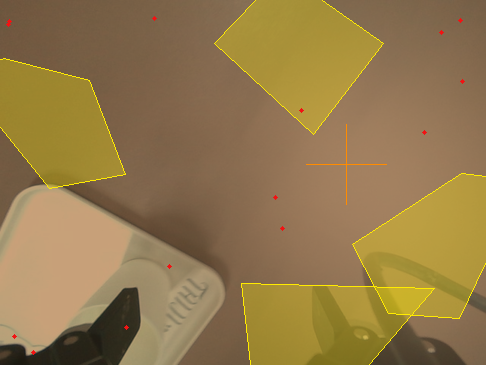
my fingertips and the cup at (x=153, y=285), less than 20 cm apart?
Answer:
yes
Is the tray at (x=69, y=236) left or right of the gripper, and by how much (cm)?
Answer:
left: 16.2 cm
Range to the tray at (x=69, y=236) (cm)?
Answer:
approximately 28.9 cm
